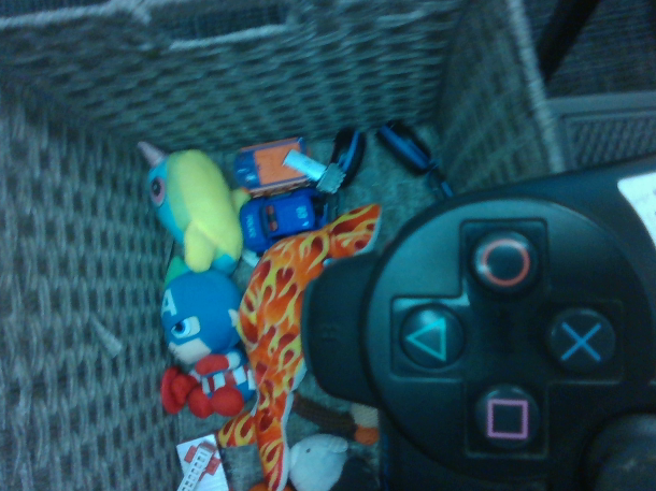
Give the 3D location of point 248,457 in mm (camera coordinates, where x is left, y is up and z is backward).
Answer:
(83, -222, -692)

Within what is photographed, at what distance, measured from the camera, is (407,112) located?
0.66 m

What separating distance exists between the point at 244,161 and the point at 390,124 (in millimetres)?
161

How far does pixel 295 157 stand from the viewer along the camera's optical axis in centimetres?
69.5

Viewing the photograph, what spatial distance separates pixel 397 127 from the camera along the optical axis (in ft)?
2.25

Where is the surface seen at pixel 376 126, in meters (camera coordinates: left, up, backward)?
(-0.053, 0.129, -0.703)

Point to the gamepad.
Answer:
(501, 349)

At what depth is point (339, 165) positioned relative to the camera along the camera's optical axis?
0.69 m

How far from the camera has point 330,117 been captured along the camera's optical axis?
0.66 meters

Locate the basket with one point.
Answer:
(81,306)

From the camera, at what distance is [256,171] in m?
0.70

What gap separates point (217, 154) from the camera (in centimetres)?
72.7

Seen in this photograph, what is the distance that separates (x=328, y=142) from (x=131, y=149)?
0.685ft

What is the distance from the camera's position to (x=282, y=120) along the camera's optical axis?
2.111ft
